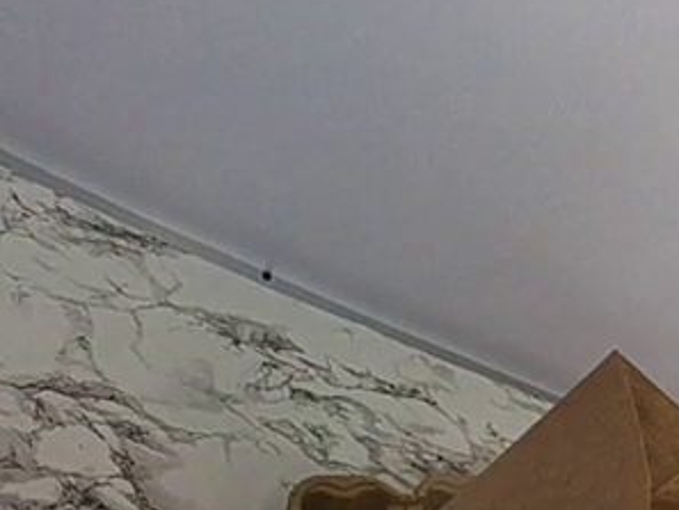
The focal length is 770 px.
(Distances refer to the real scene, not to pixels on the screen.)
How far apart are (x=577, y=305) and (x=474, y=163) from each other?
0.214m

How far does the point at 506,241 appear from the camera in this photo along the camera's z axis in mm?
738

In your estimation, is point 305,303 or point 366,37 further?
point 305,303

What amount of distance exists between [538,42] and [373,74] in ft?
0.460

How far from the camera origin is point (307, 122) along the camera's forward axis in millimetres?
660

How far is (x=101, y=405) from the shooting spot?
1.726 ft

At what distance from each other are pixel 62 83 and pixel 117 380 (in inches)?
10.34

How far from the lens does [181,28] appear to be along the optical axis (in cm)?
60.9

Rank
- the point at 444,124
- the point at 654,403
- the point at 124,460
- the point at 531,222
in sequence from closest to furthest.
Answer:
1. the point at 654,403
2. the point at 124,460
3. the point at 444,124
4. the point at 531,222

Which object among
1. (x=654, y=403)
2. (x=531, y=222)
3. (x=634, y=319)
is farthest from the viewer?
(x=634, y=319)

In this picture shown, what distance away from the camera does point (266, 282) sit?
0.747 metres

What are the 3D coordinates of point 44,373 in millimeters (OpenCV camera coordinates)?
(-210, 82, 517)

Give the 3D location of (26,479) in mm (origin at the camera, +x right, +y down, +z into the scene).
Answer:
(-202, 138, 452)

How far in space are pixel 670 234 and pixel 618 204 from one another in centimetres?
7.5

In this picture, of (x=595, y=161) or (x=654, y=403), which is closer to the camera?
(x=654, y=403)

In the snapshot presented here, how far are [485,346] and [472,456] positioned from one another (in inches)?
6.27

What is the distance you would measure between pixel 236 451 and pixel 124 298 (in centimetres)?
15.4

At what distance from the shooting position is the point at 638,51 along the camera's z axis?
0.614m

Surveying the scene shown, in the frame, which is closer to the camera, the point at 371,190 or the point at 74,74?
the point at 74,74

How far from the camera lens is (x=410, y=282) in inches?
30.16

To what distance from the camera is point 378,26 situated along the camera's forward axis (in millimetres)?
608

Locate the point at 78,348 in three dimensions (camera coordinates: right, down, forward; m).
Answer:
(-0.195, 0.068, 0.551)

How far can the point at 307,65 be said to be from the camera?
629 mm
